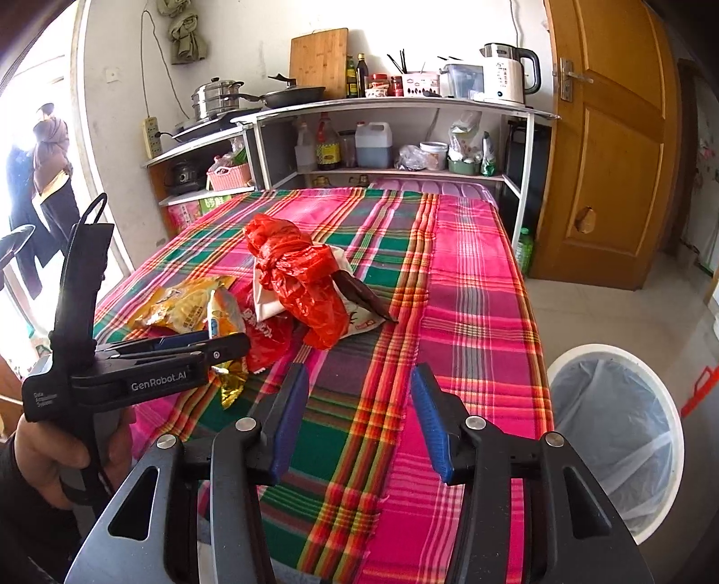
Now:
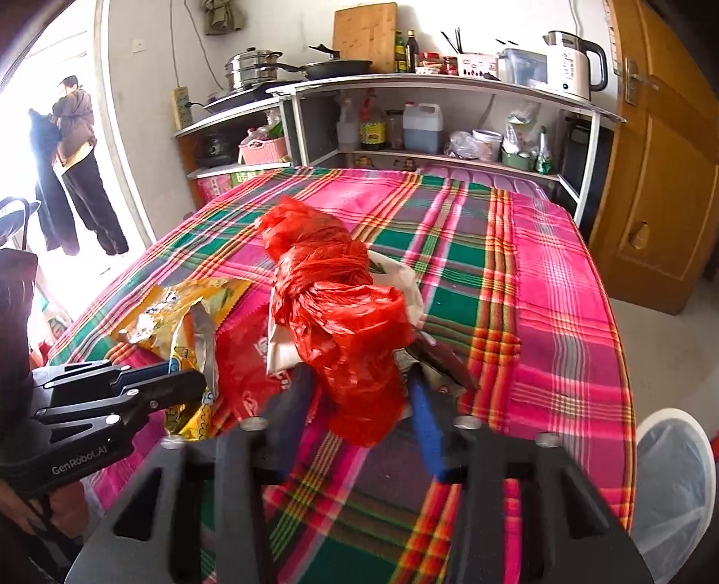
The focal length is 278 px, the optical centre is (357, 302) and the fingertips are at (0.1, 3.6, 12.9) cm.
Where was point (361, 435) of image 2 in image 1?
[320, 339]
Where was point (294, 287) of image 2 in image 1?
[272, 259]
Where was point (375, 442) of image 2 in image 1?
[329, 347]
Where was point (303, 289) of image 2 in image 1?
[278, 259]
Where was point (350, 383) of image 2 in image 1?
[311, 303]
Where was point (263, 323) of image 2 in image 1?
[250, 298]
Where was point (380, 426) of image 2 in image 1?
[328, 332]
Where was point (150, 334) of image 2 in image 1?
[164, 315]
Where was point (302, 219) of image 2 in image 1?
[271, 224]
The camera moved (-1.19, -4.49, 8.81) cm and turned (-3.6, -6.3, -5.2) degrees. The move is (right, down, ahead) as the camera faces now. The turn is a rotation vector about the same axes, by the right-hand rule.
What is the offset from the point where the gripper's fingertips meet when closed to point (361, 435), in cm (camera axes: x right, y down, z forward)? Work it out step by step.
In image 1: (320, 339)
Lens distortion: too large to triangulate
Depth by eye ≈ 11.0 cm
Right of the camera ≈ 0.2 cm
Down from the camera ≈ 5.7 cm
Offset = (right, down, depth) - fingertips = (0.2, 5.7, 11.0) - (0.1, 3.6, 12.9) = (0.1, 2.1, -1.9) cm
Between the fingers? maybe
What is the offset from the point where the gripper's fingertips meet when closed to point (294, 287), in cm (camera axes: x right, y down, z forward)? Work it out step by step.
In image 1: (272, 259)
Lens distortion: too large to triangulate
Depth by eye ≈ 11.0 cm
Right of the camera = (x - centre x) · depth / focal length = (294 - 357) · 11.0 / 278 = -2.5 cm
Down from the camera = (y - centre y) · depth / focal length = (287 - 302) · 11.0 / 278 = -0.6 cm
Offset = (right, down, depth) - fingertips = (-2.5, -0.6, 11.0) - (0.1, 3.6, 12.9) = (-2.6, -4.2, -1.9) cm
Between the fingers? no
